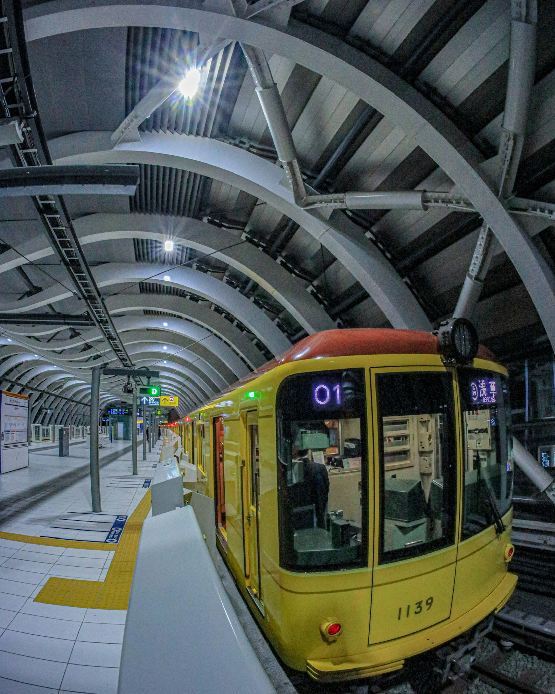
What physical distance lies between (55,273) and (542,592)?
15.3m

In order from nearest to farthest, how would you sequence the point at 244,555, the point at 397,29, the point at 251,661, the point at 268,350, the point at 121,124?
1. the point at 251,661
2. the point at 244,555
3. the point at 397,29
4. the point at 121,124
5. the point at 268,350

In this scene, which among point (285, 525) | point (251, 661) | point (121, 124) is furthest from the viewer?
point (121, 124)

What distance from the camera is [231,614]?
166 centimetres

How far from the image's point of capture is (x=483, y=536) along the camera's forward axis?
10.6 feet

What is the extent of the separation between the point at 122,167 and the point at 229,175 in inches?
251

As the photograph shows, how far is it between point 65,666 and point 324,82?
8.73m

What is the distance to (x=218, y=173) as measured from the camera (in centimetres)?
840

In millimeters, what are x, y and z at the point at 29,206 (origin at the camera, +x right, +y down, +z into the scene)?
(-5560, -3162, 8625)

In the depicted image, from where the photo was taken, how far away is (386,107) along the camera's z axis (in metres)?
5.65

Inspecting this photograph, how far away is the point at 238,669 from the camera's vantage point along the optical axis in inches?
52.0

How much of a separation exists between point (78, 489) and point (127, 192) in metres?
11.9

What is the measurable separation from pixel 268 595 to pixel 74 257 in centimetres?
620

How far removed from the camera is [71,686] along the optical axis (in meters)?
3.17

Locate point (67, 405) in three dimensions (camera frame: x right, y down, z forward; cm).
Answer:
(-2662, 745, 4862)

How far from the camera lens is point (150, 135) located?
8000 millimetres

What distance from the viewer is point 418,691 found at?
2828 mm

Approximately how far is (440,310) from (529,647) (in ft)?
21.5

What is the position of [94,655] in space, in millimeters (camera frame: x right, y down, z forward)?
(-1728, 2910, 3619)

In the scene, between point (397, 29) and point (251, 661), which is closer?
point (251, 661)

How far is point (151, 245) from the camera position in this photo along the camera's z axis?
541 inches

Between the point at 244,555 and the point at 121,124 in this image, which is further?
the point at 121,124

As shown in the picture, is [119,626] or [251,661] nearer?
[251,661]
